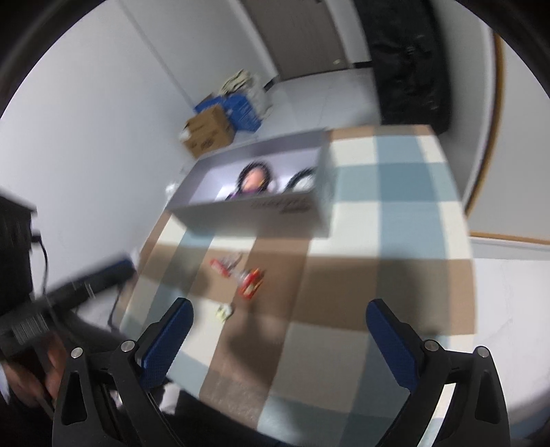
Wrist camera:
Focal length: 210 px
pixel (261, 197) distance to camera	16.8 cm
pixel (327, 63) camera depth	167.4 cm
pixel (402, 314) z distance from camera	13.1 cm
